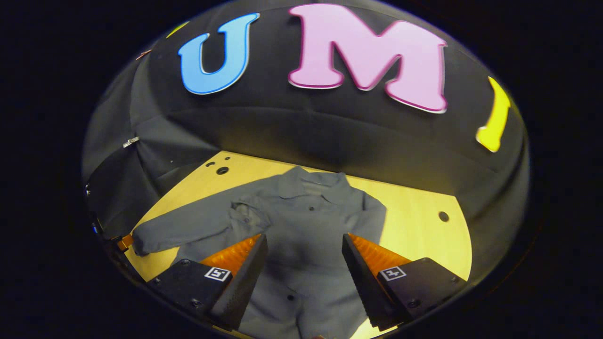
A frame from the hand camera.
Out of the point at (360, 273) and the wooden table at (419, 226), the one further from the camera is the wooden table at (419, 226).
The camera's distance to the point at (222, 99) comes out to 37.5 cm.
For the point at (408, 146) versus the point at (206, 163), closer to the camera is the point at (408, 146).
